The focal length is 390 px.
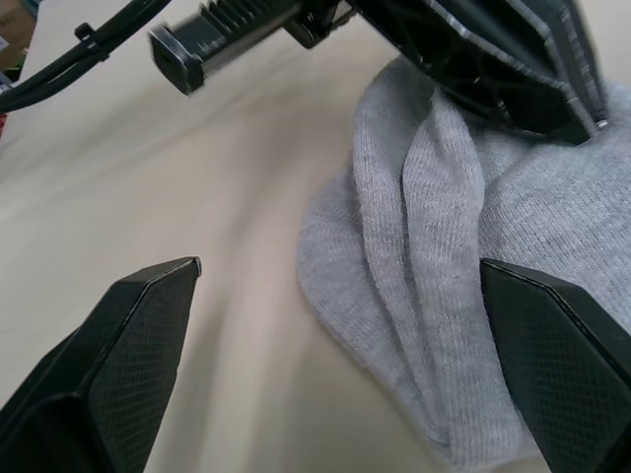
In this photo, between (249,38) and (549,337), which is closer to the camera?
(549,337)

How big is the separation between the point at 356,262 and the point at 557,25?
83 mm

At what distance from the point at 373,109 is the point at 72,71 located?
0.147 m

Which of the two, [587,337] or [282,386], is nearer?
[587,337]

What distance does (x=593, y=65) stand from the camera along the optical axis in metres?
0.097

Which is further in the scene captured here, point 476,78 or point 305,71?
point 305,71

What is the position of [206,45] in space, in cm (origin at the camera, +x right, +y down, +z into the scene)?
(-3.1, -5.3, 10.9)

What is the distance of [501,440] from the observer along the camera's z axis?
0.263 feet

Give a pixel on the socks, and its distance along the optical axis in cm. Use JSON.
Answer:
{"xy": [444, 297], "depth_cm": 9.3}

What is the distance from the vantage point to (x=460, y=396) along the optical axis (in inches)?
3.37

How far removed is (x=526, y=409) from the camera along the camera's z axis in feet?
0.246

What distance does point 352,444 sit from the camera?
10.0 centimetres

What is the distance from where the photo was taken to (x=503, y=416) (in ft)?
0.266

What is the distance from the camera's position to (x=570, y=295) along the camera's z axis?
0.230ft

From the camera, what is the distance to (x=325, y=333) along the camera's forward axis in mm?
121

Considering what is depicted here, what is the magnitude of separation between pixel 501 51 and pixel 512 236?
46mm

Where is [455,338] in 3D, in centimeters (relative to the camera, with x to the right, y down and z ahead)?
(3.2, 2.4, 8.9)

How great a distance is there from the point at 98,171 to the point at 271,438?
20.9 centimetres
